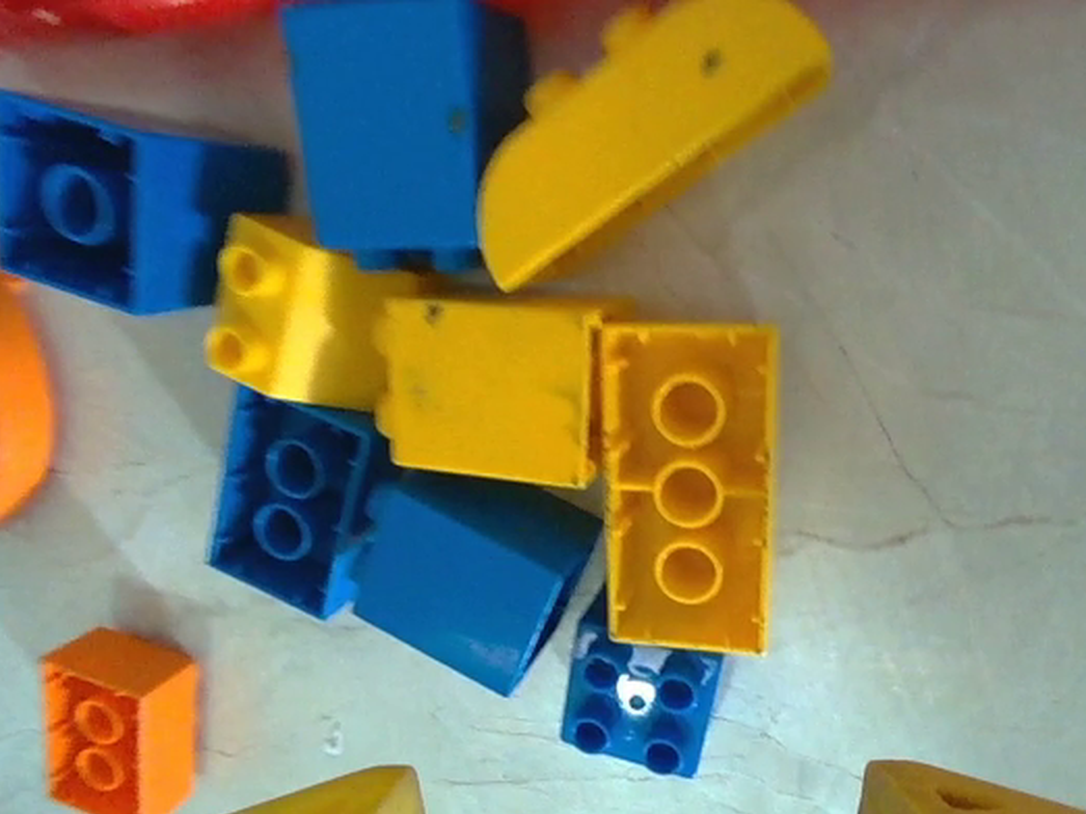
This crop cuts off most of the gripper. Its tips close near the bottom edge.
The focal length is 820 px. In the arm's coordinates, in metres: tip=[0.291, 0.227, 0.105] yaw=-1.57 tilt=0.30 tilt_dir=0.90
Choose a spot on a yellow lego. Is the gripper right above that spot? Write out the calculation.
Yellow lego: pixel (688, 393)
Spot straight below the gripper: (720, 585)
Offset right in the picture ~ -0.007 m
Offset up in the picture ~ 0.037 m
Picture right, in the arm's axes = (cos(yaw), sin(yaw)) = (cos(-1.57), sin(-1.57)) = (0.001, -1.000)
Picture up, in the arm's axes = (-sin(yaw), cos(yaw)) = (1.000, 0.001)
Move = offset right * picture right + offset up * picture up = -0.007 * (0.001, -1.000) + 0.037 * (1.000, 0.001) = (0.037, 0.007) m
Goal = tip + move = (0.291, 0.227) + (0.037, 0.007) = (0.328, 0.234) m
Length of the move = sqrt(0.037**2 + 0.007**2) = 0.038 m
Lined up (within 0.02 m)? 0.038 >= 0.02, so no
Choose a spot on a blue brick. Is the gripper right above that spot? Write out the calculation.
Blue brick: pixel (111, 212)
Spot straight below the gripper: (720, 585)
Offset right in the picture ~ -0.107 m
Offset up in the picture ~ 0.071 m
Picture right, in the arm's axes = (cos(yaw), sin(yaw)) = (cos(-1.57), sin(-1.57)) = (0.001, -1.000)
Picture up, in the arm's axes = (-sin(yaw), cos(yaw)) = (1.000, 0.001)
Move = offset right * picture right + offset up * picture up = -0.107 * (0.001, -1.000) + 0.071 * (1.000, 0.001) = (0.071, 0.107) m
Goal = tip + move = (0.291, 0.227) + (0.071, 0.107) = (0.362, 0.334) m
Length of the move = sqrt(0.071**2 + 0.107**2) = 0.128 m
Lined up (within 0.02 m)? 0.128 >= 0.02, so no
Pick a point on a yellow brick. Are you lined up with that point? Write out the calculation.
Yellow brick: pixel (295, 306)
Spot straight below the gripper: (720, 585)
Offset right in the picture ~ -0.081 m
Offset up in the picture ~ 0.054 m
Picture right, in the arm's axes = (cos(yaw), sin(yaw)) = (cos(-1.57), sin(-1.57)) = (0.001, -1.000)
Picture up, in the arm's axes = (-sin(yaw), cos(yaw)) = (1.000, 0.001)
Move = offset right * picture right + offset up * picture up = -0.081 * (0.001, -1.000) + 0.054 * (1.000, 0.001) = (0.054, 0.081) m
Goal = tip + move = (0.291, 0.227) + (0.054, 0.081) = (0.345, 0.308) m
Length of the move = sqrt(0.054**2 + 0.081**2) = 0.097 m
Lined up (within 0.02 m)? 0.097 >= 0.02, so no
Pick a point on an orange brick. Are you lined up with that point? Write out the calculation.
Orange brick: pixel (121, 694)
Spot straight below the gripper: (720, 585)
Offset right in the picture ~ -0.155 m
Offset up in the picture ~ -0.044 m
Picture right, in the arm's axes = (cos(yaw), sin(yaw)) = (cos(-1.57), sin(-1.57)) = (0.001, -1.000)
Picture up, in the arm's axes = (-sin(yaw), cos(yaw)) = (1.000, 0.001)
Move = offset right * picture right + offset up * picture up = -0.155 * (0.001, -1.000) + (-0.044) * (1.000, 0.001) = (-0.044, 0.155) m
Goal = tip + move = (0.291, 0.227) + (-0.044, 0.155) = (0.247, 0.382) m
Length of the move = sqrt((-0.044)**2 + 0.155**2) = 0.161 m
Lined up (within 0.02 m)? 0.161 >= 0.02, so no
